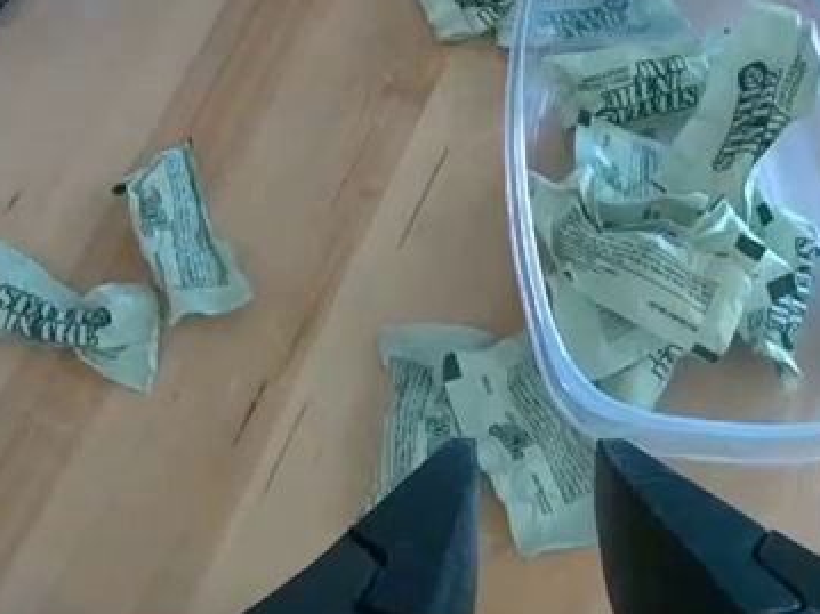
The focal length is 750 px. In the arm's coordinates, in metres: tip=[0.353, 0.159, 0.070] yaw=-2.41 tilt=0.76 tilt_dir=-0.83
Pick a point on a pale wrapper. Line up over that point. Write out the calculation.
Pale wrapper: at (21, 307)
Where the gripper would land: (527, 555)
Offset right in the image: about -0.129 m
Offset up in the image: about 0.058 m
Image right, in the arm's axes = (cos(yaw), sin(yaw)) = (cos(-2.41), sin(-2.41)) = (-0.744, -0.668)
Image up, in the arm's axes = (-sin(yaw), cos(yaw)) = (0.668, -0.744)
Move = offset right * image right + offset up * image up = -0.129 * (-0.744, -0.668) + 0.058 * (0.668, -0.744) = (0.135, 0.043) m
Goal = tip + move = (0.353, 0.159) + (0.135, 0.043) = (0.488, 0.202) m
Distance to move = sqrt(0.135^2 + 0.043^2) = 0.142 m
Lined up already (within 0.02 m)? 0.142 >= 0.02, so no
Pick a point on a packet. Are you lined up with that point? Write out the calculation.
Packet: at (535, 455)
Where the gripper would land: (527, 555)
Offset right in the image: about 0.002 m
Offset up in the image: about 0.023 m
Image right, in the arm's axes = (cos(yaw), sin(yaw)) = (cos(-2.41), sin(-2.41)) = (-0.744, -0.668)
Image up, in the arm's axes = (-sin(yaw), cos(yaw)) = (0.668, -0.744)
Move = offset right * image right + offset up * image up = 0.002 * (-0.744, -0.668) + 0.023 * (0.668, -0.744) = (0.014, -0.018) m
Goal = tip + move = (0.353, 0.159) + (0.014, -0.018) = (0.367, 0.141) m
Distance to move = sqrt(0.014^2 + (-0.018)^2) = 0.023 m
Lined up (within 0.02 m)? 0.023 >= 0.02, so no
